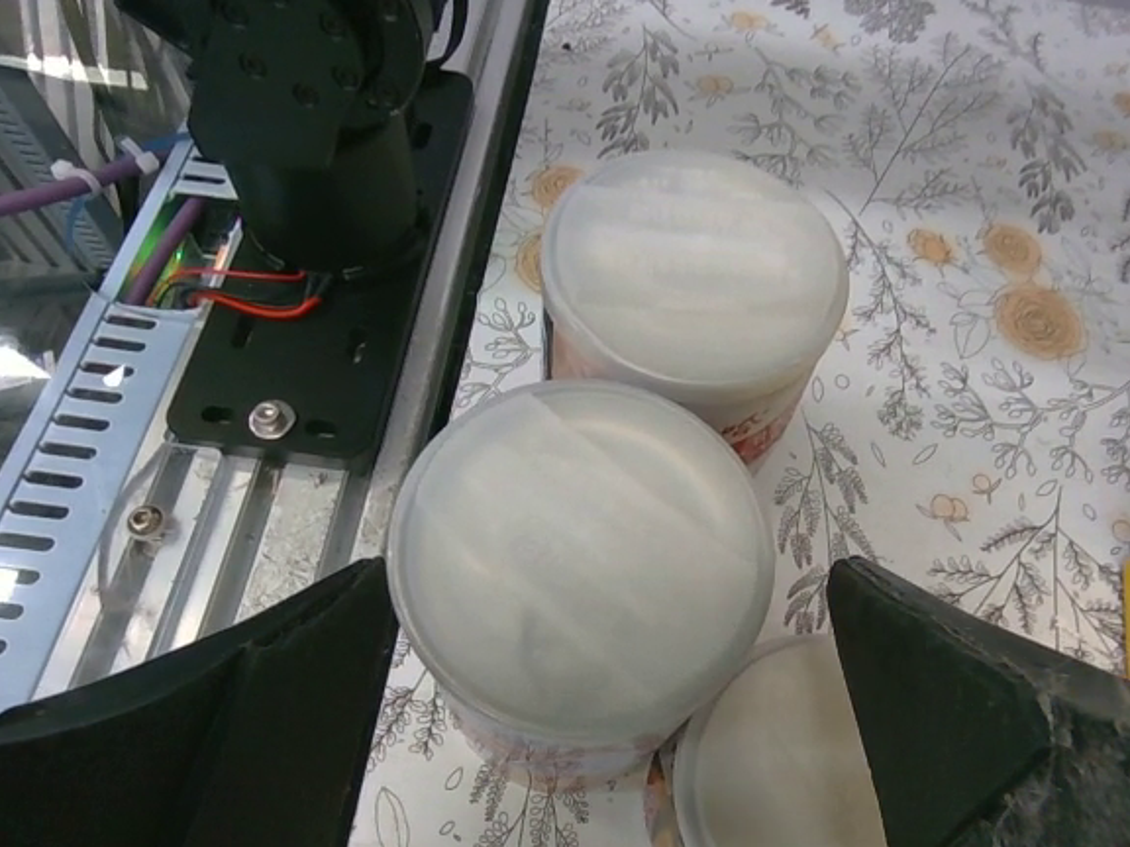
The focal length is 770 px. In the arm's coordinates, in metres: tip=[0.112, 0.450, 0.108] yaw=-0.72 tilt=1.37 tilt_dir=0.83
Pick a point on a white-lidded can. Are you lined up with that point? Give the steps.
White-lidded can: at (693, 273)
Spot straight below the gripper: (611, 575)
Gap right in the picture ~ 0.015 m
Gap up in the picture ~ 0.057 m
Picture right, in the arm's axes = (cos(yaw), sin(yaw)) = (cos(-0.72), sin(-0.72)) = (0.752, -0.659)
Picture up, in the arm's axes = (-sin(yaw), cos(yaw)) = (0.659, 0.752)
Move = gap right * picture right + gap up * picture up = 0.015 * (0.752, -0.659) + 0.057 * (0.659, 0.752) = (0.049, 0.033) m
Target = tip + move = (0.112, 0.450) + (0.049, 0.033) = (0.161, 0.483) m
Length of the move = sqrt(0.049**2 + 0.033**2) = 0.059 m
Lined up (within 0.02 m)? 0.059 >= 0.02, so no
